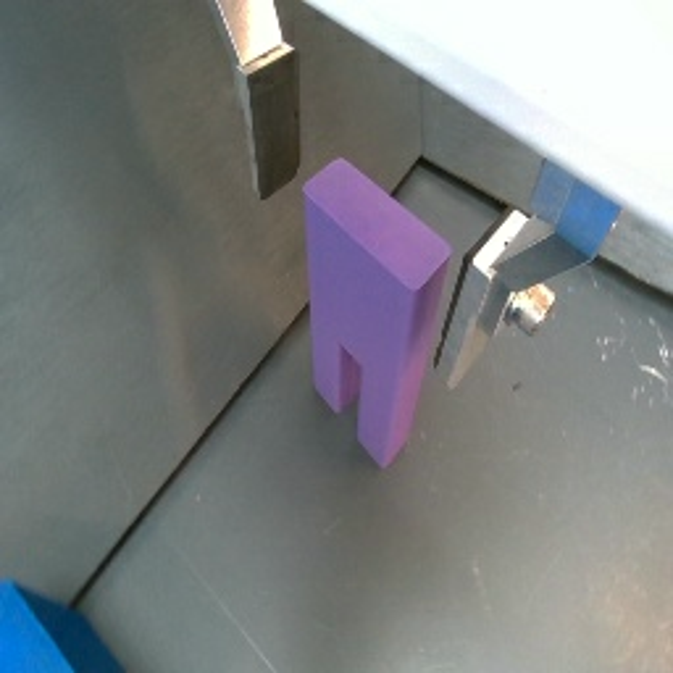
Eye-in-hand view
From the surface at 655,416, how far is the surface at 442,406?
around 11.2 centimeters
Please determine how far apart the surface at 269,251 and the surface at 387,371 are.
around 9.9 centimeters
Which of the surface at 387,371 and the surface at 253,51 is at the front, depth-wise?
the surface at 253,51
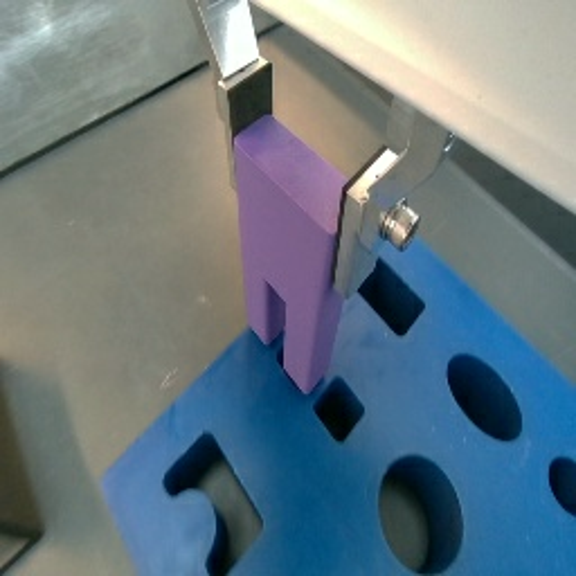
From the surface at 563,300, how far is the surface at 489,124?
around 29.7 centimeters
Please determine how far apart the surface at 73,187 and the surface at 64,433 are.
around 18.8 centimeters
Which of the surface at 462,212 and the surface at 167,349 is at the front, depth-wise?
the surface at 167,349
